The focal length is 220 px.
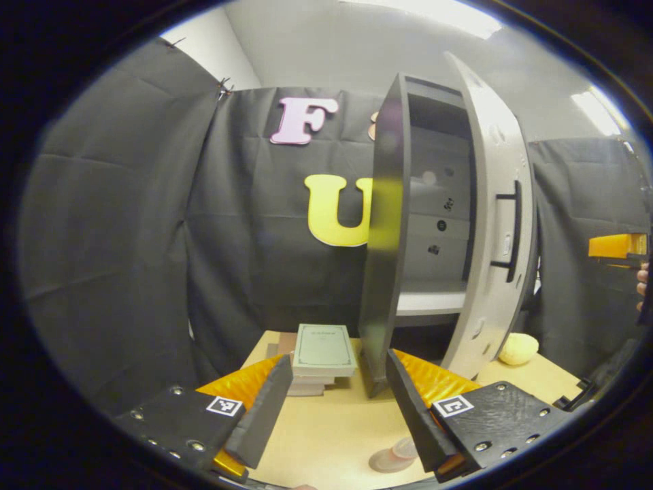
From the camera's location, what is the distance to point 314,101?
0.848 m

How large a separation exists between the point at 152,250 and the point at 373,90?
4.285 feet

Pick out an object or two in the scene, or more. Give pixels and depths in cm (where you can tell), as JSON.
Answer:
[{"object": "shelf", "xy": [428, 303], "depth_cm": 45.7}, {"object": "table", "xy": [326, 435]}, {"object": "black handle", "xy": [517, 226]}, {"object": "yellow ball", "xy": [520, 348]}, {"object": "grey cabinet", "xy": [381, 224], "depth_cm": 54.1}, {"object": "round brown coaster", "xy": [387, 463]}]

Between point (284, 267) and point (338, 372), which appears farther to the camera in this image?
point (284, 267)

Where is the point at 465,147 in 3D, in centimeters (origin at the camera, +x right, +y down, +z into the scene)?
(55.3, -45.3, 65.8)

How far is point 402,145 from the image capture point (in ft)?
1.231

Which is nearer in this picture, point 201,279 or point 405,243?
point 405,243

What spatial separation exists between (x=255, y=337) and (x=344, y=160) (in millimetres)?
957

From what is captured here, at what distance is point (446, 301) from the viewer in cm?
45.9

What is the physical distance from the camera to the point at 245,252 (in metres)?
0.841

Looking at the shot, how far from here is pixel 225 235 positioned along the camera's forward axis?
82.6 centimetres

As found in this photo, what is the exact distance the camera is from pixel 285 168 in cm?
85.0

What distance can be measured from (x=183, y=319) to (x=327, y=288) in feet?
2.073

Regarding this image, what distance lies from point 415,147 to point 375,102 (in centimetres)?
46.6

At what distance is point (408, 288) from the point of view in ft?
1.895

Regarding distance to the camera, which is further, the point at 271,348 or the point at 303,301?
the point at 303,301

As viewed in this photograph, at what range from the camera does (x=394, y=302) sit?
1.322 feet

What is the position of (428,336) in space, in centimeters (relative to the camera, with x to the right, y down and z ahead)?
(35.8, 37.0, 64.7)
